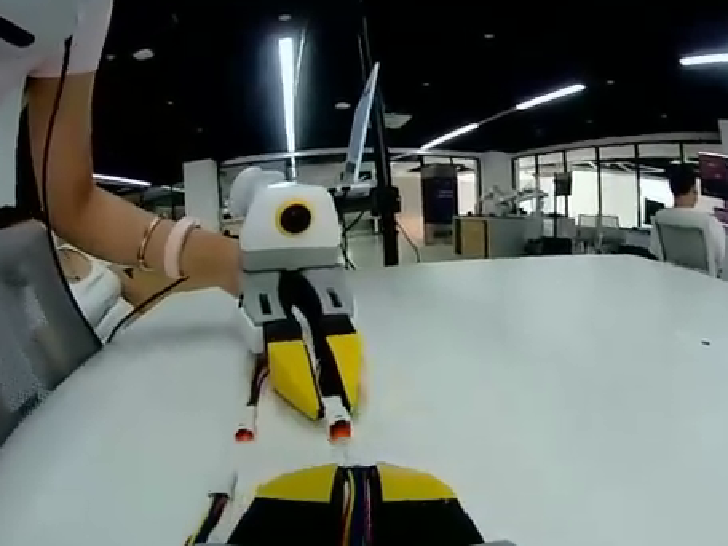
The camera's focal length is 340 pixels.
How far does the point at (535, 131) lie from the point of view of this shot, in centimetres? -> roughly 534.4 centimetres
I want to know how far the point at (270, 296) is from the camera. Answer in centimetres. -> roughly 22.1 centimetres
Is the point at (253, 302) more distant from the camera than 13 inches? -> nope
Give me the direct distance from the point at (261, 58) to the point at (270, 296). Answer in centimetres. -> roughly 359.0 centimetres
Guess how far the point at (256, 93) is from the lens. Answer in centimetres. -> roughly 361.4 centimetres
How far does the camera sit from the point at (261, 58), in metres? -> roughly 2.838 metres
